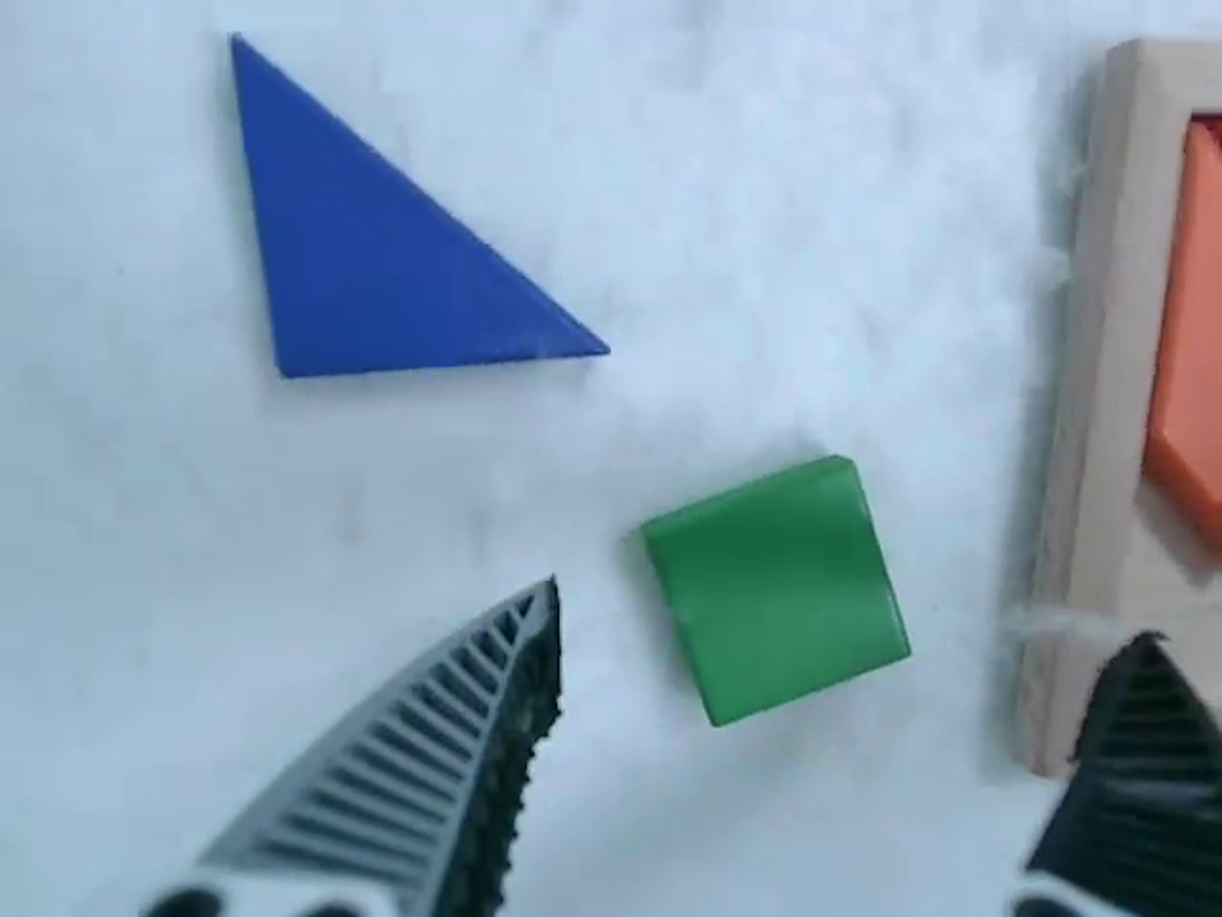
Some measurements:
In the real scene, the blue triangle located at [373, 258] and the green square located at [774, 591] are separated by 8.0 centimetres, point to point.
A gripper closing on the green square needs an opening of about 3.6 centimetres.
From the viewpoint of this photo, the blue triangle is 12.6 centimetres away.
